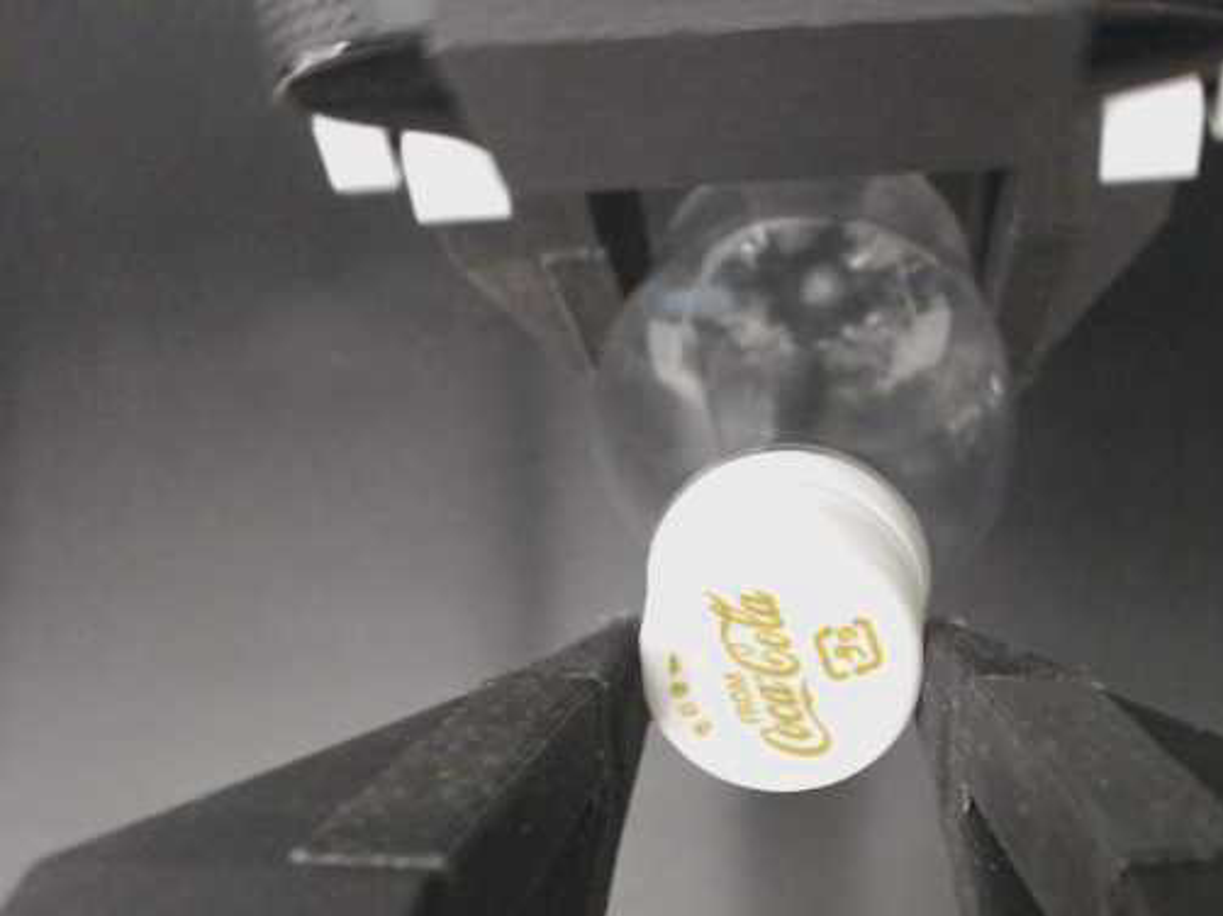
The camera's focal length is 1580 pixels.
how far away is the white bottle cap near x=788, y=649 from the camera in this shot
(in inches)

7 in

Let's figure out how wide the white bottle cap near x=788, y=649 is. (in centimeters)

3 cm

